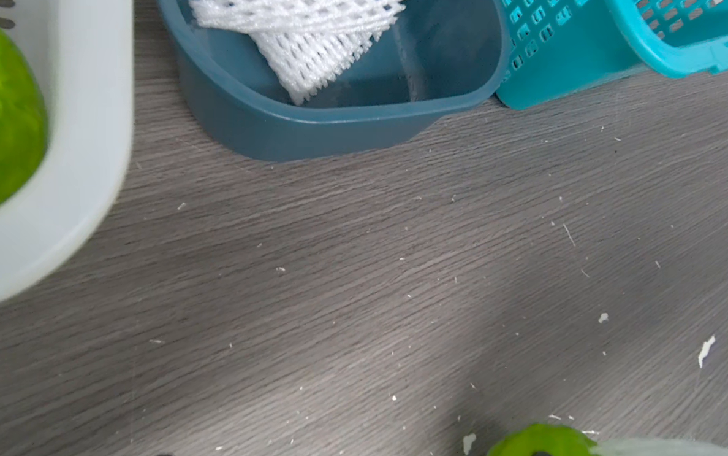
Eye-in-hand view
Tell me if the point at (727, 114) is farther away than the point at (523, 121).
yes
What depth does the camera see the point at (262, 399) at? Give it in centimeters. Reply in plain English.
Around 17.8 centimeters.
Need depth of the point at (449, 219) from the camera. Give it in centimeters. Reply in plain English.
Roughly 25.1 centimeters.
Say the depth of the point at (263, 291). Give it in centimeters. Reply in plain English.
It's about 19.0 centimeters away.
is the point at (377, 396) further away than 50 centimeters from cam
no
